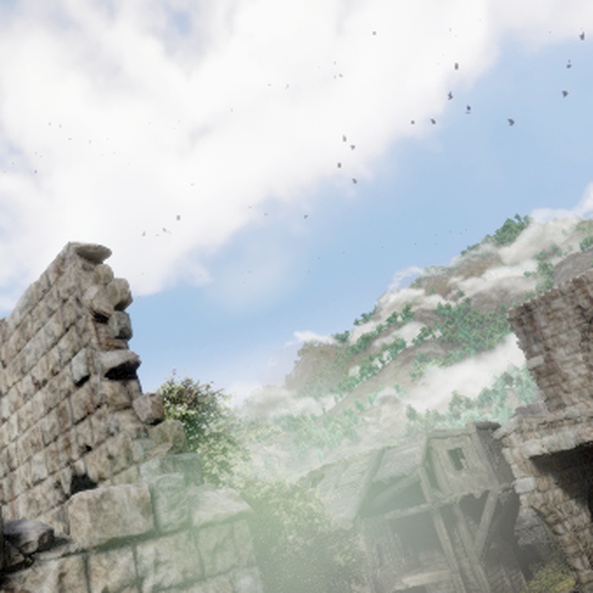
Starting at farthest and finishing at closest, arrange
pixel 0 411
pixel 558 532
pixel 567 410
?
pixel 567 410 → pixel 558 532 → pixel 0 411

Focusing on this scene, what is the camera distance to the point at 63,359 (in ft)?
23.7

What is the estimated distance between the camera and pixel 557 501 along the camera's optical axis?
628 inches

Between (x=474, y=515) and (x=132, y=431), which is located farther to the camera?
(x=474, y=515)

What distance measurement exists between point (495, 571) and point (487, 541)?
5.82 feet

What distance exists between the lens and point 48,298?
7778 mm

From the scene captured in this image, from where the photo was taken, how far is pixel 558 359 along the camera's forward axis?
21136mm

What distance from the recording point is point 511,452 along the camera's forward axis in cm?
1610

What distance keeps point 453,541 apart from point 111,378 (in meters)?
23.6

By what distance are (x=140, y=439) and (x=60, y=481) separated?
1856 millimetres

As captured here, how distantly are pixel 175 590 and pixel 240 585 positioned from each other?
0.65 meters

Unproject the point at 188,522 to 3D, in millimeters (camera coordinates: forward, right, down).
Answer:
(4583, -932, 1930)

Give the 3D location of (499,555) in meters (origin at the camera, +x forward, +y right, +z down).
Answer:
(26.83, 9.61, 12.53)

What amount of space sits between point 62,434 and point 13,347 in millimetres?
2313

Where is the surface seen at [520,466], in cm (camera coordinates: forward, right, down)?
(1587, 620, 483)

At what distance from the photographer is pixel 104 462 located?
6226 millimetres

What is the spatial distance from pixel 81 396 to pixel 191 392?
7.60 metres

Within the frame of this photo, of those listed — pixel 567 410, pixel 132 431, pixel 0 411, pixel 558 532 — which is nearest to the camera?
pixel 132 431

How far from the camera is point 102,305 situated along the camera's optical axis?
274 inches

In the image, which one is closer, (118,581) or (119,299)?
(118,581)

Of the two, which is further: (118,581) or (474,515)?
(474,515)

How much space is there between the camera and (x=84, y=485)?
650 cm

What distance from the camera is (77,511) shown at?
13.2ft
